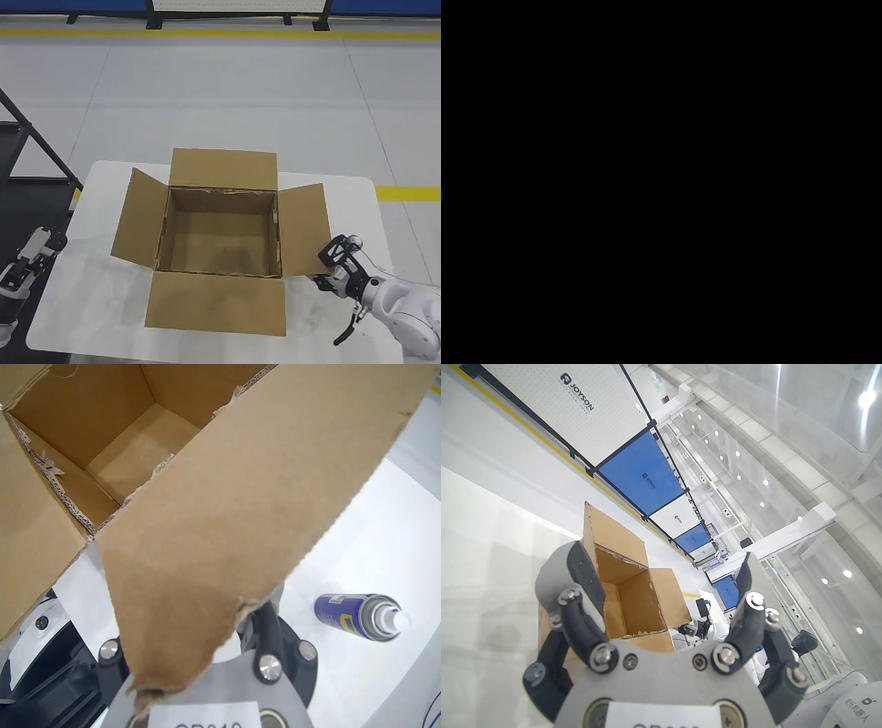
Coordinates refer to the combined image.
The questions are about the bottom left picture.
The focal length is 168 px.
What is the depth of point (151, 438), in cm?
33.0
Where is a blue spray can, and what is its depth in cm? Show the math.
Pixel: (358, 617)
Edges: (356, 635), (366, 593)
Apparent span = sqrt((366 - 356)^2 + (635 - 593)^2) = 43 px
Actual span: about 4.1 cm
Depth = focal length * actual span / apparent span = 168 * 4.1 / 43 = 16.0 cm
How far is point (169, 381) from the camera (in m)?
0.26
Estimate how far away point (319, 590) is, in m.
0.24
